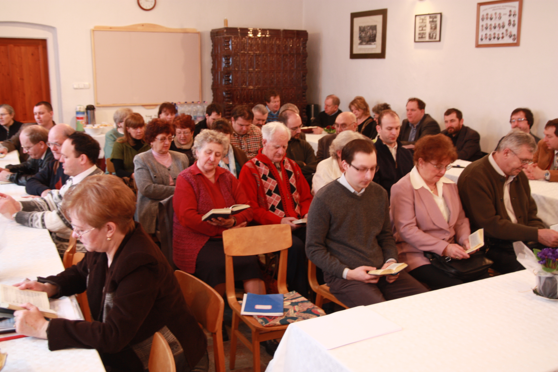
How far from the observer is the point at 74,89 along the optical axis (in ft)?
26.9

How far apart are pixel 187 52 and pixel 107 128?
2.35 meters

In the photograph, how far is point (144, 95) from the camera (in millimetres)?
8688

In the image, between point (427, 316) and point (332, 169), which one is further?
point (332, 169)

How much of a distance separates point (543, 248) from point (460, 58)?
4.22 metres

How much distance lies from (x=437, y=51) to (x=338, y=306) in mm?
5010

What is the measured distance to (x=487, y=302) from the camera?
2008mm

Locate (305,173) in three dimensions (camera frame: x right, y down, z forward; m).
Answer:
(0.26, -0.12, 4.52)

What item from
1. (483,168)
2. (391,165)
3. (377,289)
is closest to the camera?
(377,289)

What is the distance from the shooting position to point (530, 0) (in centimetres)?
570

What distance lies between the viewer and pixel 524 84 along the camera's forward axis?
5.91m

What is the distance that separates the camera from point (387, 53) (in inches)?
313

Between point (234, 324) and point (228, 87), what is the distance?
6566mm

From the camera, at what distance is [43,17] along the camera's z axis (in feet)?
25.5

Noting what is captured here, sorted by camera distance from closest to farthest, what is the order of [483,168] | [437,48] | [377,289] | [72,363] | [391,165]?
[72,363], [377,289], [483,168], [391,165], [437,48]

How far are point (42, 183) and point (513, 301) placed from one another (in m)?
3.49

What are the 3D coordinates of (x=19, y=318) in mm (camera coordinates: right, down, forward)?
(-925, 473, 1664)

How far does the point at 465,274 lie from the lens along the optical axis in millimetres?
2705

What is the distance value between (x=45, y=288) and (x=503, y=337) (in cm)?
184

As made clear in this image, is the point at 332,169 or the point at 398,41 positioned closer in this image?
the point at 332,169

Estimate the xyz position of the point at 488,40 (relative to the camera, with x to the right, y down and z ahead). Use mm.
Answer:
(2809, -1953, 6270)

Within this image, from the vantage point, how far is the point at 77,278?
2.07m

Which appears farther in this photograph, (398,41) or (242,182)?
(398,41)
